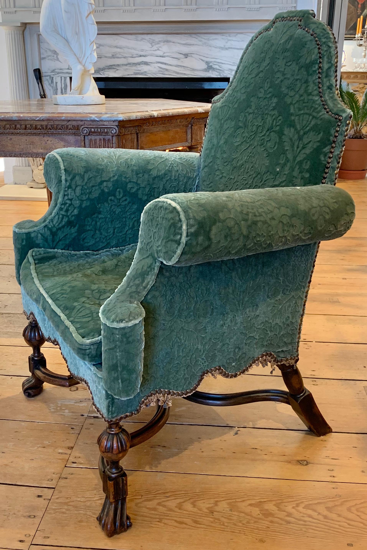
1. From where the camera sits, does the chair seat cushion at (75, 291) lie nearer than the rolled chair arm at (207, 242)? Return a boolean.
False
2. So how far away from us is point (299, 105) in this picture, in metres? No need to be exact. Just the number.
2.25
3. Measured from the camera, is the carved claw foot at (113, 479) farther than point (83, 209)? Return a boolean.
False
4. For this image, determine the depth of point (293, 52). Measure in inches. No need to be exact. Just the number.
89
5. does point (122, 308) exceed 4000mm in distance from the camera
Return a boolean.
False
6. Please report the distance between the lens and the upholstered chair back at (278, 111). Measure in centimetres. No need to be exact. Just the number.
231
